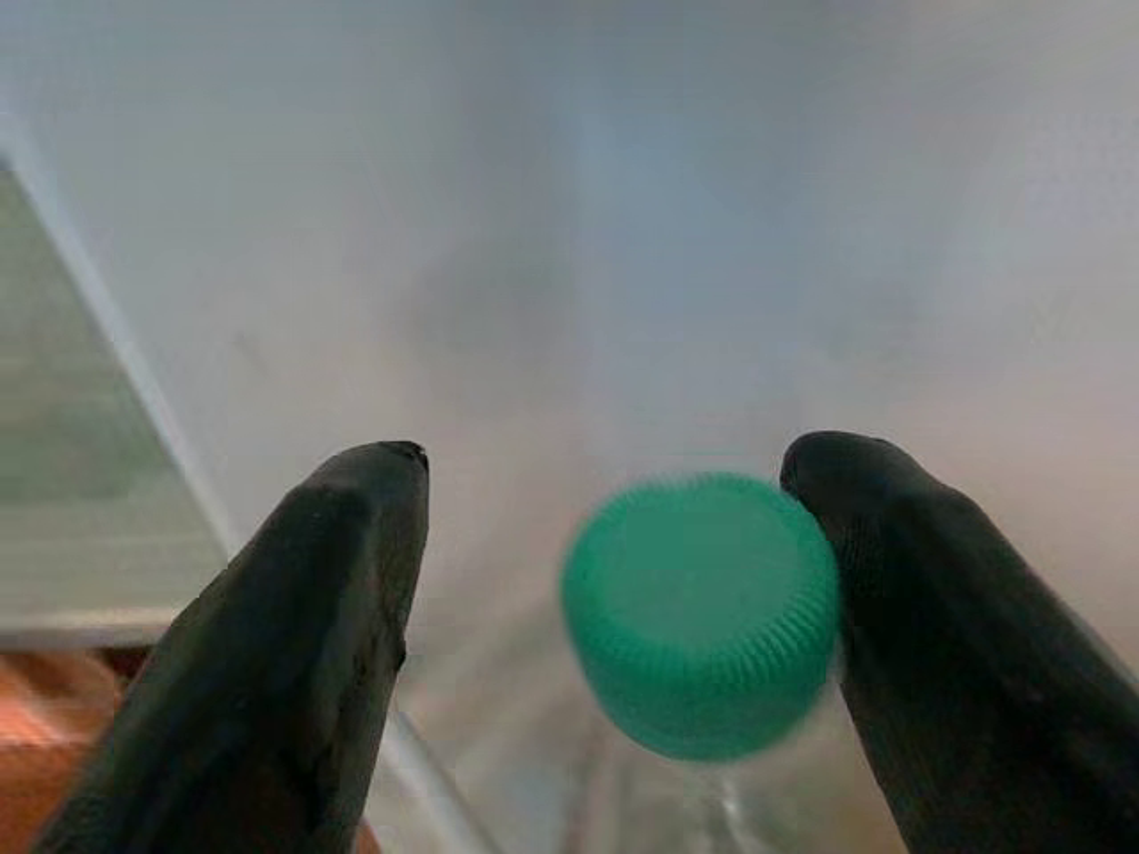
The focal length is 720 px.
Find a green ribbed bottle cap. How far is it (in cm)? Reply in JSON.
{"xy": [698, 611], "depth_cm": 7.8}
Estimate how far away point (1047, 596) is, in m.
0.062
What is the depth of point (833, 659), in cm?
8.0
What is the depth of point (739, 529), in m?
0.082
